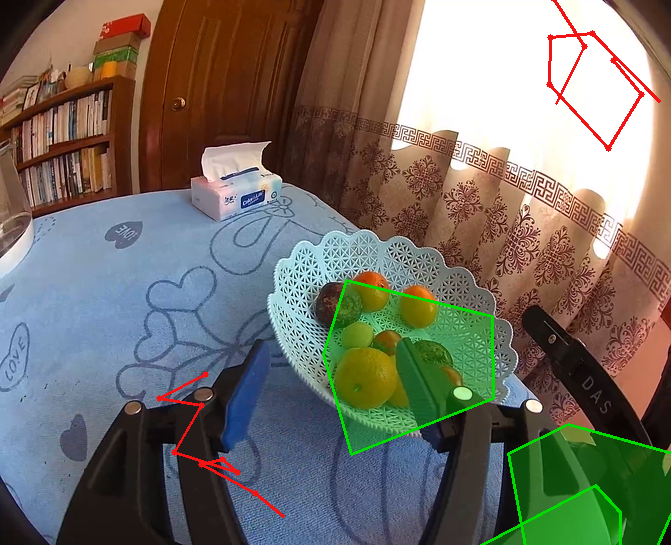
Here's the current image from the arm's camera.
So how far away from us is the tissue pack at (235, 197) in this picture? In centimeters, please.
34.1 centimeters

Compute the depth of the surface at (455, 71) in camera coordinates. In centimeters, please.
49.7 centimeters

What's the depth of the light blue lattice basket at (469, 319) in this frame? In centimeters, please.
23.6 centimeters

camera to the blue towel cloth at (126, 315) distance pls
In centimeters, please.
17.8 centimeters

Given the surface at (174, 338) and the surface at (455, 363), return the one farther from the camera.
the surface at (455, 363)

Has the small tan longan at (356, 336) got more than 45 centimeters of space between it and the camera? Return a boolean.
false

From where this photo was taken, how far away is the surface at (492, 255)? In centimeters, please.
50.4 centimeters

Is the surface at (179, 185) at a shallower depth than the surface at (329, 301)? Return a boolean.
false

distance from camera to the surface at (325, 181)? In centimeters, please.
101.1 centimeters

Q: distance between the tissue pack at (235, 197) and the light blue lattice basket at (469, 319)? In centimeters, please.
33.9 centimeters

